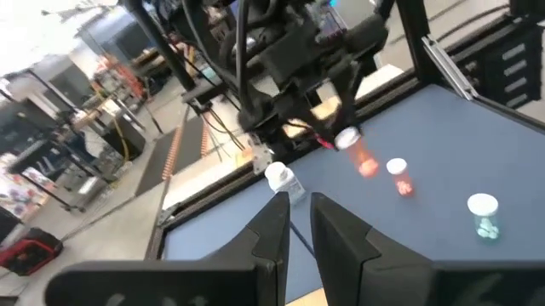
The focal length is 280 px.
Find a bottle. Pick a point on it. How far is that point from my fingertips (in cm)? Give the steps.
Where the fingertips would meet: pixel (300, 203), depth ~ 11.0 cm
Bottle: pixel (283, 179), depth ~ 50.7 cm
Ahead = object depth - fingertip depth = 50.7 - 11.0 = 39.7 cm
Right of the fingertips ~ 0.5 cm
Down from the fingertips ~ 2.5 cm
Distance = sqrt(ahead**2 + right**2 + down**2) = sqrt(39.7**2 + 0.5**2 + 2.5**2) = 39.8 cm
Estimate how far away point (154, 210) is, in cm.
257.3
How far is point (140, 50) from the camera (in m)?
4.321
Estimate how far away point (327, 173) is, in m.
0.554
